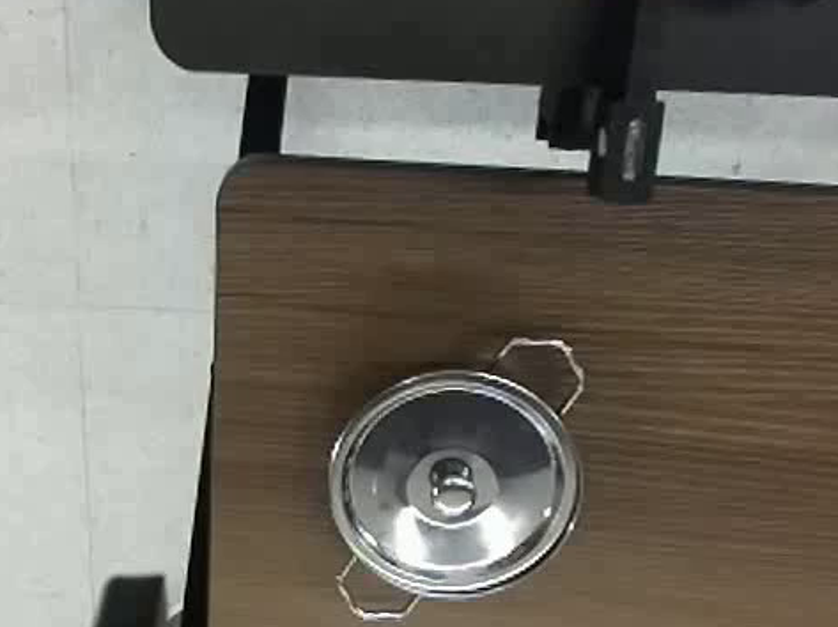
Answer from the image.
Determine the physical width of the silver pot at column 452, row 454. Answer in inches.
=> about 4.0 inches
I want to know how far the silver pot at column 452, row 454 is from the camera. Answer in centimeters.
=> about 51.6 centimeters
